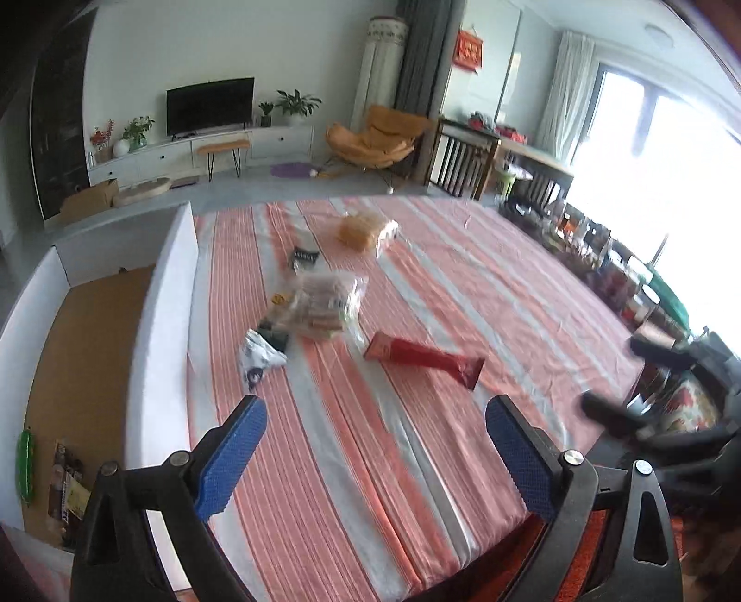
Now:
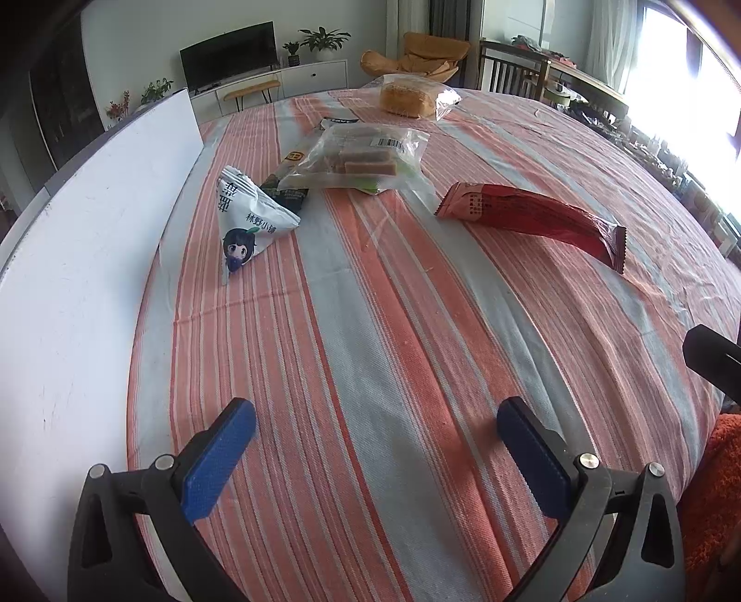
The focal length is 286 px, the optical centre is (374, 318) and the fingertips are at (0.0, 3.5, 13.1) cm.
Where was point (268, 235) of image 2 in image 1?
[269, 367]
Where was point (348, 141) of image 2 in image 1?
[314, 301]
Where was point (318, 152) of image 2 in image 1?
[294, 310]
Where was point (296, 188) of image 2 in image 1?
[282, 332]
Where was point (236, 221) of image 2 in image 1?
[256, 363]
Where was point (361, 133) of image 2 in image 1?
[322, 288]
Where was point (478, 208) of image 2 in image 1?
[388, 355]
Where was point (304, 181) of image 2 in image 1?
[287, 329]
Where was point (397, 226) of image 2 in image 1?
[341, 364]
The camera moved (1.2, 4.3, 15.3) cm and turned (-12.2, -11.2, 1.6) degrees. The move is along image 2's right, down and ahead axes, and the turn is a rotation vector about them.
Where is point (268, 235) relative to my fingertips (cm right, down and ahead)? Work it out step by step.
Same point in image 1: (269, 367)
Lens distortion: too large to triangulate
Depth ≈ 15.9 cm
Right of the camera ≈ -6.4 cm
Down from the camera ≈ -5.0 cm
Offset = (right, down, depth) - fingertips = (-6.4, -5.0, 15.9) - (0.0, 3.5, 13.1) = (-6.4, -8.5, 2.8) cm
Between the fingers? no
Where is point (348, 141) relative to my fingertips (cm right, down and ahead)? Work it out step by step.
Same point in image 1: (314, 301)
Lens distortion: too large to triangulate
Depth ≈ 19.0 cm
Right of the camera ≈ -2.0 cm
Down from the camera ≈ -13.7 cm
Offset = (right, down, depth) - fingertips = (-2.0, -13.7, 19.0) - (0.0, 3.5, 13.1) = (-2.0, -17.2, 5.9) cm
Between the fingers? no
